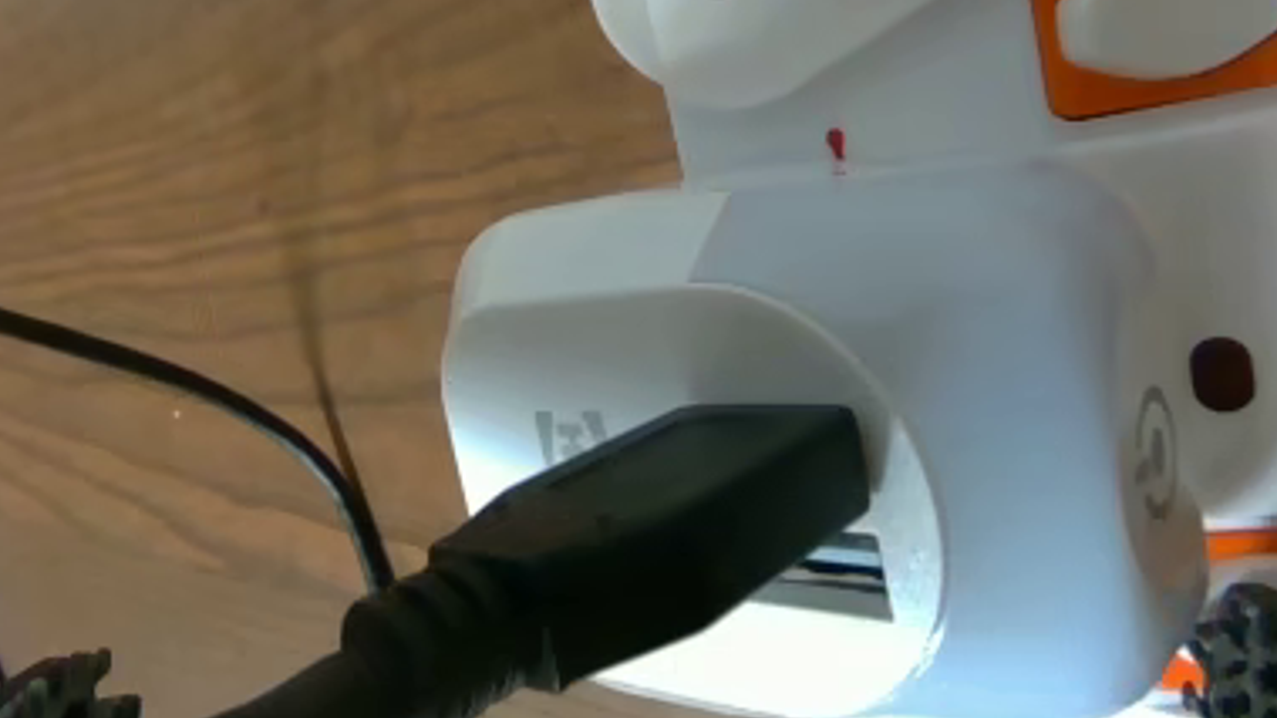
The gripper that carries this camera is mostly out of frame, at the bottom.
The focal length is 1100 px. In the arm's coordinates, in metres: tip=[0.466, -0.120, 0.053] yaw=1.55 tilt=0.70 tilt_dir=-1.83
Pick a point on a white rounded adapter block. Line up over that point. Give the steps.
White rounded adapter block: pixel (918, 298)
Where the gripper would land: (652, 682)
Gap right in the picture ~ 0.021 m
Gap up in the picture ~ 0.038 m
Picture right, in the arm's axes = (cos(yaw), sin(yaw)) = (cos(1.55), sin(1.55)) = (0.021, 1.000)
Picture up, in the arm's axes = (-sin(yaw), cos(yaw)) = (-1.000, 0.021)
Move = gap right * picture right + gap up * picture up = 0.021 * (0.021, 1.000) + 0.038 * (-1.000, 0.021) = (-0.038, 0.022) m
New position = tip + move = (0.466, -0.120) + (-0.038, 0.022) = (0.428, -0.098) m
Length of the move = sqrt((-0.038)**2 + 0.022**2) = 0.044 m
Lined up to begin with (within 0.02 m)? 0.044 >= 0.02, so no
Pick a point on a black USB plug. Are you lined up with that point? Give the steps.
Black USB plug: pixel (635, 541)
Where the gripper would land: (652, 682)
Gap right in the picture ~ 0.017 m
Gap up in the picture ~ 0.029 m
Picture right, in the arm's axes = (cos(yaw), sin(yaw)) = (cos(1.55), sin(1.55)) = (0.021, 1.000)
Picture up, in the arm's axes = (-sin(yaw), cos(yaw)) = (-1.000, 0.021)
Move = gap right * picture right + gap up * picture up = 0.017 * (0.021, 1.000) + 0.029 * (-1.000, 0.021) = (-0.029, 0.018) m
New position = tip + move = (0.466, -0.120) + (-0.029, 0.018) = (0.437, -0.102) m
Length of the move = sqrt((-0.029)**2 + 0.018**2) = 0.034 m
Lined up (within 0.02 m)? 0.034 >= 0.02, so no
